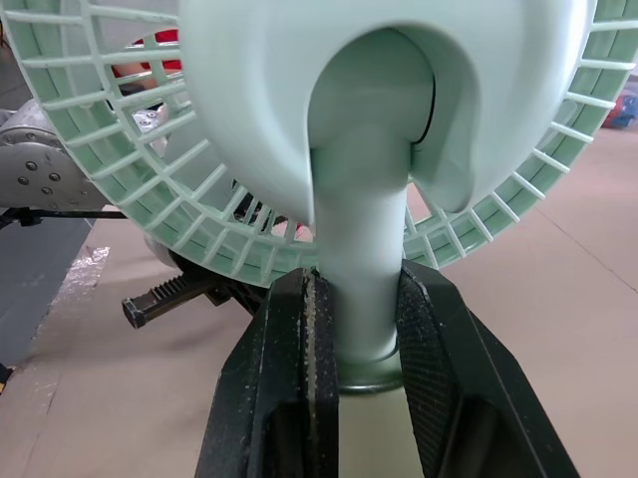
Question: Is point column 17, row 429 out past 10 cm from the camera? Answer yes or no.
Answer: yes

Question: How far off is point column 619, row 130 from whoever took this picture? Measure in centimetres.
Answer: about 47.3 cm

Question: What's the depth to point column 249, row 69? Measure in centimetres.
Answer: about 5.4 cm

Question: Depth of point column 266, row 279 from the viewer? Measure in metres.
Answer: about 0.113 m

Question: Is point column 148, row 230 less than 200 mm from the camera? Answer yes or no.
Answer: yes

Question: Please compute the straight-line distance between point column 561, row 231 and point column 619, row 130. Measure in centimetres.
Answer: about 27.2 cm

